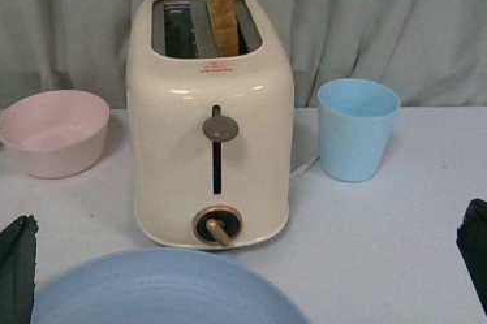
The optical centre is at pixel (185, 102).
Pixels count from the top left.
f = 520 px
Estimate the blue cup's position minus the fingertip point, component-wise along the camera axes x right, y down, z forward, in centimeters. (15.4, 1.1, 38.1)
